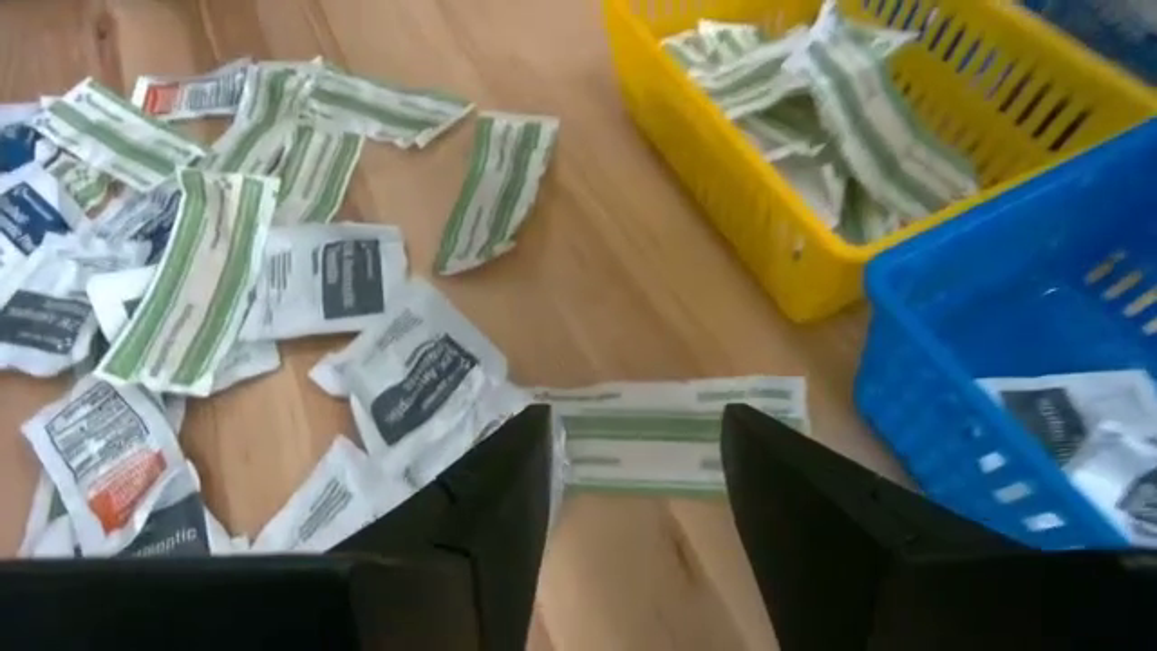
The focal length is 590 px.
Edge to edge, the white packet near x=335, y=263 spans five centimetres.
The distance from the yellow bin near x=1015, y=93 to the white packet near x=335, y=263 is twenty-four centimetres.
